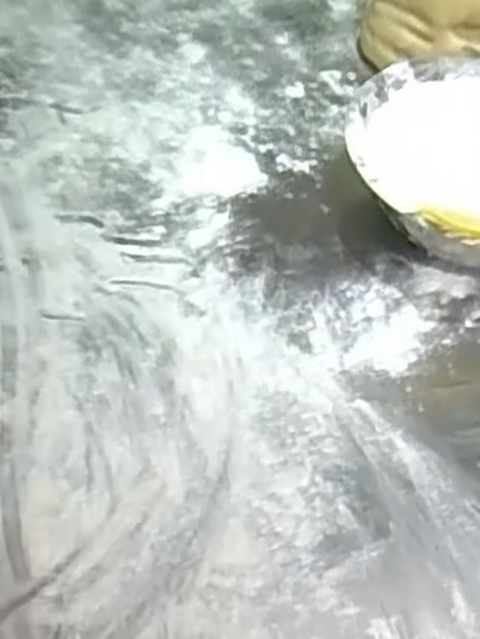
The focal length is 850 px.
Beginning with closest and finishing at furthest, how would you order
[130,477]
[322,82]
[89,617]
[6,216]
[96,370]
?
1. [89,617]
2. [130,477]
3. [96,370]
4. [6,216]
5. [322,82]

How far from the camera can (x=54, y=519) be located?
62.8 cm

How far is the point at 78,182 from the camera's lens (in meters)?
0.892

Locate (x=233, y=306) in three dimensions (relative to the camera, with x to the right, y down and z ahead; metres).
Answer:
(-0.006, -0.010, 0.786)

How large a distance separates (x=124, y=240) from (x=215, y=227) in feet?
0.294

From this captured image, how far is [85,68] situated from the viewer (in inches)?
40.32

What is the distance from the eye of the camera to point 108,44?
1.058m

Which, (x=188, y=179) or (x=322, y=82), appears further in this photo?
(x=322, y=82)

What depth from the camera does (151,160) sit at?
0.923 metres

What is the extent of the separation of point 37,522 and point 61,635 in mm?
92

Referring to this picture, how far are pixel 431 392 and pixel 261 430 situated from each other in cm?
15.6

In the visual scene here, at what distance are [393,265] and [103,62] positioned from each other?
43.8 cm

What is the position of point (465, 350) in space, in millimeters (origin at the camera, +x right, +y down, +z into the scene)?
(203, 29, 768)

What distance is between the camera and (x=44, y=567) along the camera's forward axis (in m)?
0.598

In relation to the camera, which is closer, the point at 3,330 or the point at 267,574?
the point at 267,574

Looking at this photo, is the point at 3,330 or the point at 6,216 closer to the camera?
the point at 3,330

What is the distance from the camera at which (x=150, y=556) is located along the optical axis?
61.3 centimetres

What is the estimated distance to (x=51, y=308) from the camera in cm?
77.2

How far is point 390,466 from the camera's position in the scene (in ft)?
2.230

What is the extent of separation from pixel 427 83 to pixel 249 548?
535 millimetres

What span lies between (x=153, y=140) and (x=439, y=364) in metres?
0.396

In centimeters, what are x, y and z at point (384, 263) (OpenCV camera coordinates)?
(13.9, -5.2, 83.5)

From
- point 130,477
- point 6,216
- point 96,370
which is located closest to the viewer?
point 130,477
